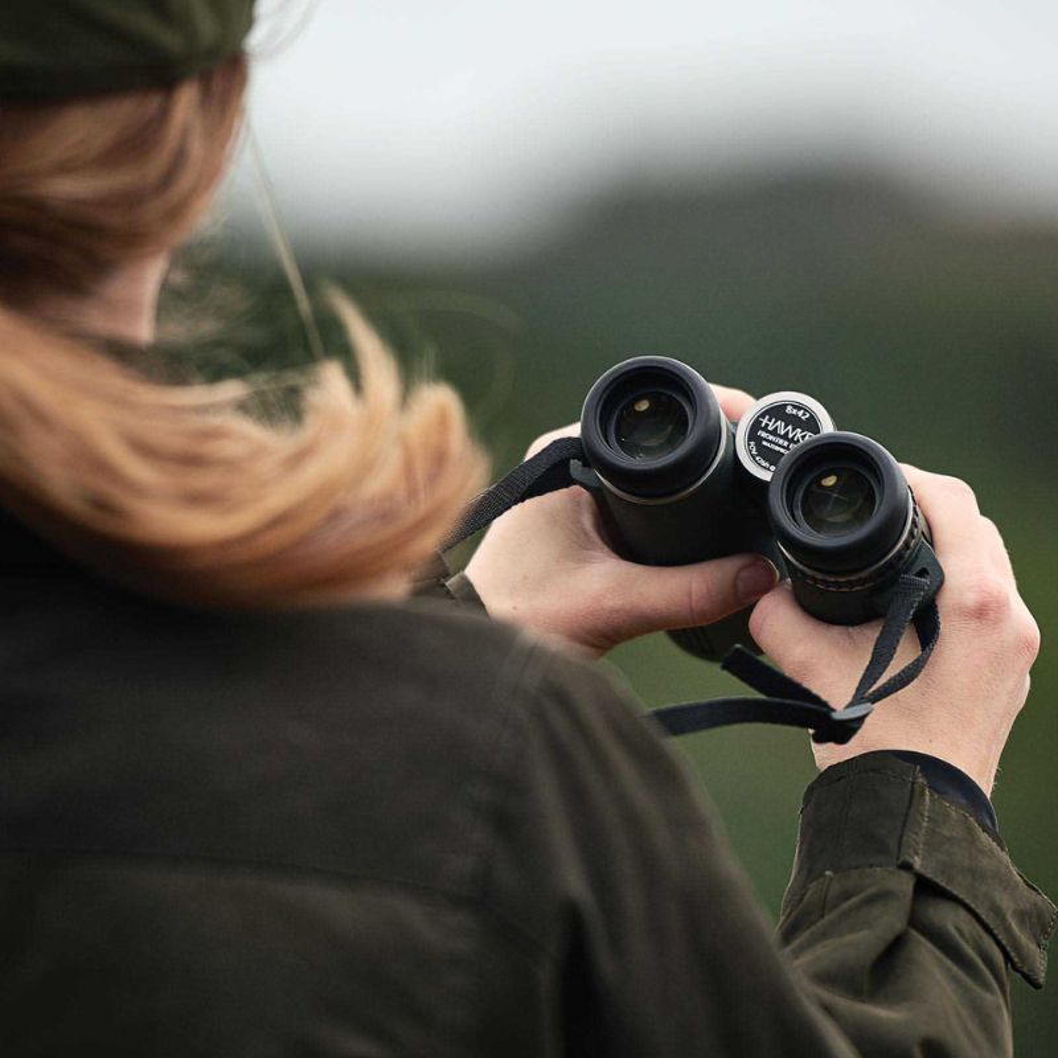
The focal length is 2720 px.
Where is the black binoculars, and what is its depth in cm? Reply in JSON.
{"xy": [749, 493], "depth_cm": 84.2}
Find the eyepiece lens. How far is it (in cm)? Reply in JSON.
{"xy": [651, 425], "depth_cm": 82.7}
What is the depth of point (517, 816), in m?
0.56
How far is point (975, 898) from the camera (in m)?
0.67
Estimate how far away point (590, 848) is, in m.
0.56
